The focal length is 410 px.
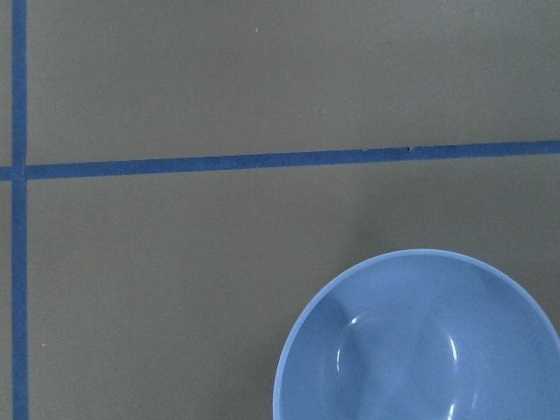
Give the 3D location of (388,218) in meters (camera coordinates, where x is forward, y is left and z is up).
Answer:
(0.278, -0.073, -0.004)

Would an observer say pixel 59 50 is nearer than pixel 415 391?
No

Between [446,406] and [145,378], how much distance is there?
0.192 m

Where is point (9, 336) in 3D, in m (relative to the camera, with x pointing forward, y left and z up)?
(0.261, 0.175, -0.080)

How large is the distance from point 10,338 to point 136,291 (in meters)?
0.085

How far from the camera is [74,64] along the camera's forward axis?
0.277 meters

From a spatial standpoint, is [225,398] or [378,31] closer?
[225,398]

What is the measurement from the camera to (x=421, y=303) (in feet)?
0.835

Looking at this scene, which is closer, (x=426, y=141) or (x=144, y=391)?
(x=144, y=391)

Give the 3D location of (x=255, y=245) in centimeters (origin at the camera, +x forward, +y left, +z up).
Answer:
(27.3, 1.6, -2.2)

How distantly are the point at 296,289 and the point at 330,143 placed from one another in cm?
10.2

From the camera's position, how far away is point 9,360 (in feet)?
0.854

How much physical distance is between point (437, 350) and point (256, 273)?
0.411ft

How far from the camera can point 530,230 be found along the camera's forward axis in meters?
0.280

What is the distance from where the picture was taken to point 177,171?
274mm

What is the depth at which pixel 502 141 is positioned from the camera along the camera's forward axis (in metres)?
0.285

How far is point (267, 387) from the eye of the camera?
266 millimetres

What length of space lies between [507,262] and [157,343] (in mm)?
240

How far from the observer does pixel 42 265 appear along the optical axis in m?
0.266

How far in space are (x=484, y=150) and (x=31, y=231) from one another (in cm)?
31.1

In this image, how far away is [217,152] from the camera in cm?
27.6
